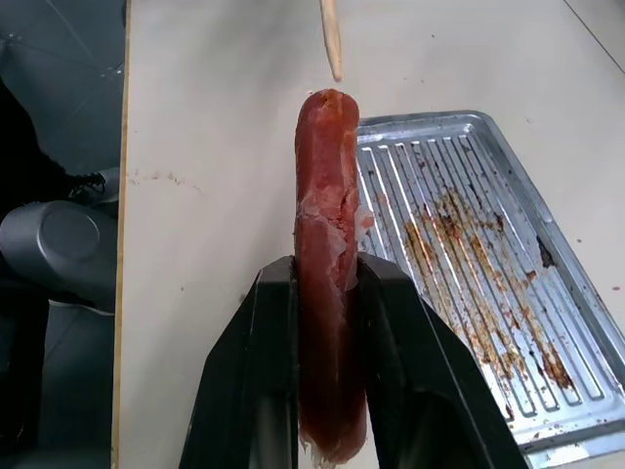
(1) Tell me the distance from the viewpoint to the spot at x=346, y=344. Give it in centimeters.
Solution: approx. 7.8 centimeters
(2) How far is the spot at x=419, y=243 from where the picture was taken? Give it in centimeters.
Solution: approx. 23.8 centimeters
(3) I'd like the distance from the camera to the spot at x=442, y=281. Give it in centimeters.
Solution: approx. 22.8 centimeters
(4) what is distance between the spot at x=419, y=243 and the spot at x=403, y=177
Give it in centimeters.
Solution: approx. 5.0 centimeters
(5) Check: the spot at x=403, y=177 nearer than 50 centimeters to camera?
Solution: yes
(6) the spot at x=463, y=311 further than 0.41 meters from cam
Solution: no
